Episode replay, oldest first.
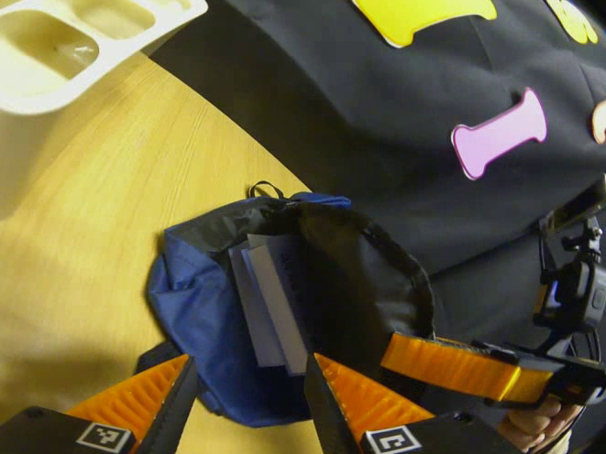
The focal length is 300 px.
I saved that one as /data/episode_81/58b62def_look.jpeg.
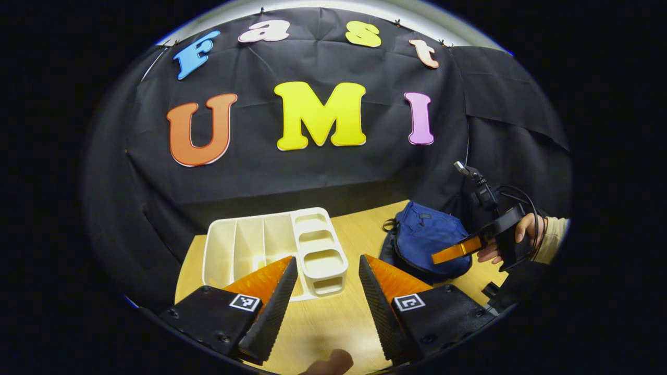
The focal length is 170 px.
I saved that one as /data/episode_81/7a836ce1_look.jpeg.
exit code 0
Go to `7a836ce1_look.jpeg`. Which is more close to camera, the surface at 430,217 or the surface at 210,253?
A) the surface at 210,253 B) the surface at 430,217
A) the surface at 210,253
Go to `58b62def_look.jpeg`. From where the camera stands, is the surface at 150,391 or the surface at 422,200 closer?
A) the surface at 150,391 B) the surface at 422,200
A) the surface at 150,391
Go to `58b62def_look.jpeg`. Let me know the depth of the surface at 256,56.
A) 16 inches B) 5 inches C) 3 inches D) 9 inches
A) 16 inches
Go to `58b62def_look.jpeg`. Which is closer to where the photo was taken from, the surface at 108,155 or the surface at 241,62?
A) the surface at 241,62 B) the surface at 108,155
B) the surface at 108,155
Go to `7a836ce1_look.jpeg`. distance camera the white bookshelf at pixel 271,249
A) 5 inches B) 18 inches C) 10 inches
B) 18 inches
